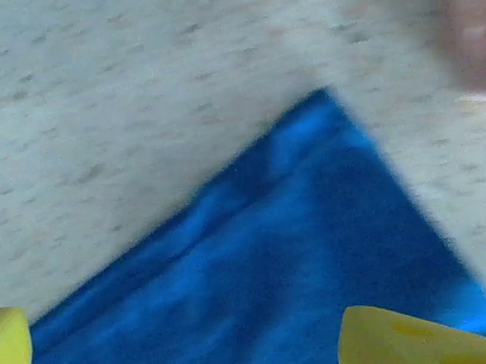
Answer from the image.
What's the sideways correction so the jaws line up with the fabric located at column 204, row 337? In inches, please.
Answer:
right 0.3 inches
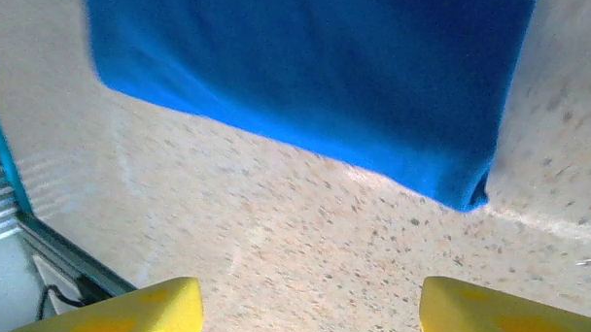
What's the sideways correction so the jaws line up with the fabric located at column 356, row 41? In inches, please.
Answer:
right 0.7 inches
